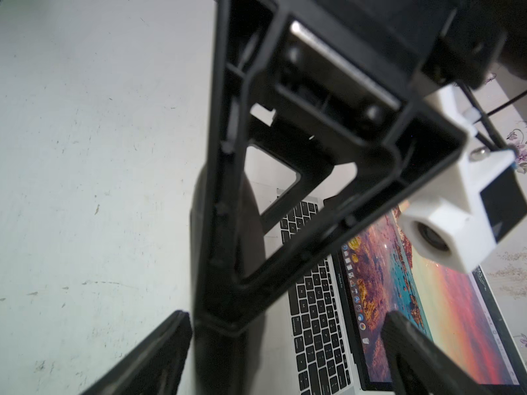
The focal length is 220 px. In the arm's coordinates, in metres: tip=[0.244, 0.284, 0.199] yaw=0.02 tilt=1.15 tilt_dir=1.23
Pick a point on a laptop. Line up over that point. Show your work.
Laptop: pixel (323, 355)
Where the gripper would land: (165, 334)
Gap right in the image ≈ -0.005 m (as if seen from straight overhead; perspective puts the point's pixel right of the landing spot)
Gap up in the image ≈ -0.011 m
Image right, in the arm's axes = (cos(yaw), sin(yaw)) = (cos(0.02), sin(0.02)) = (1.000, 0.020)
Image up, in the arm's axes = (-sin(yaw), cos(yaw)) = (-0.020, 1.000)
Move = gap right × image right + gap up × image up = -0.005 × (1.000, 0.020) + (-0.011) × (-0.020, 1.000) = (-0.005, -0.011) m
Target = tip + move = (0.244, 0.284) + (-0.005, -0.011) = (0.239, 0.273) m
Length of the move = √((-0.005)² + (-0.011)²) = 0.012 m
Lined up already (within 0.02 m)? 0.012 < 0.02, so yes
